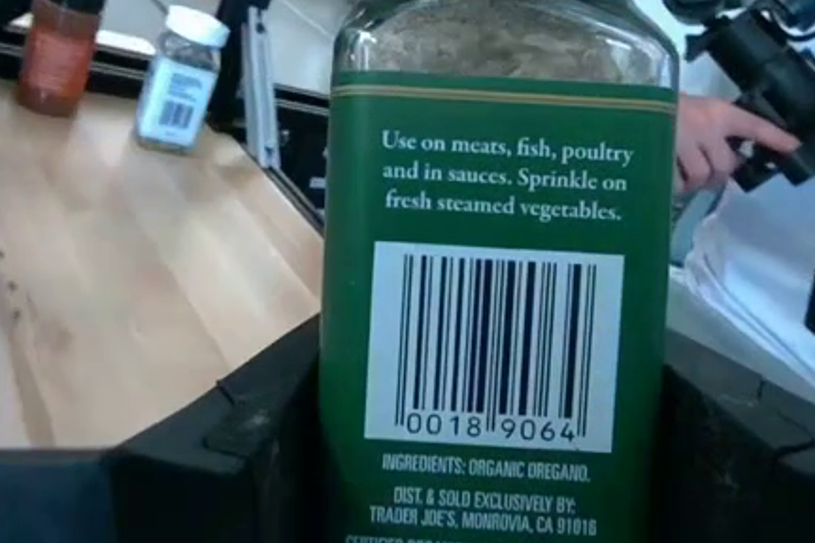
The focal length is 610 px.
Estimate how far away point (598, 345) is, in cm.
7.3
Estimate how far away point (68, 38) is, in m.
0.436
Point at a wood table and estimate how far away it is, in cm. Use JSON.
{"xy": [80, 332], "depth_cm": 29.4}
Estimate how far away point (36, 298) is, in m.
0.299
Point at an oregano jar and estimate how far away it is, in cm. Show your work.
Pixel: (498, 202)
Edges: (327, 213), (668, 224)
Span in pixels = √((668 - 327)² + (224 - 213)²) = 341 px
Actual span ≈ 4.2 cm
Distance from the camera = focal length · actual span / span in pixels = 610 · 4.2 / 341 = 7.5 cm
